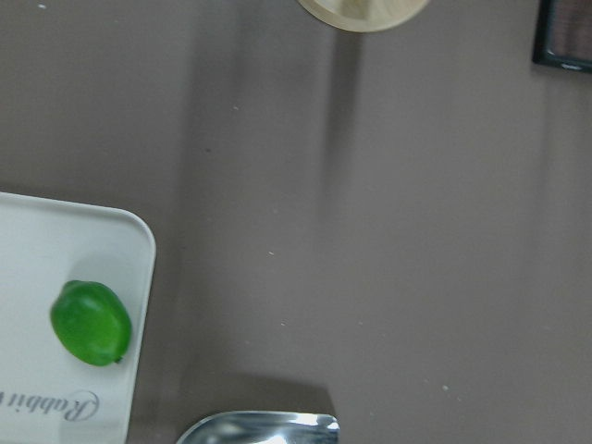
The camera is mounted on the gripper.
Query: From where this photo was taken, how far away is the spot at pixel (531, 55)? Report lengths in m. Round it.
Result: 0.39m
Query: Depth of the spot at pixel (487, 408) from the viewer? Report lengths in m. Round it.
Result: 0.39m
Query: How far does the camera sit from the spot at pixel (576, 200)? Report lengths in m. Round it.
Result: 0.40m
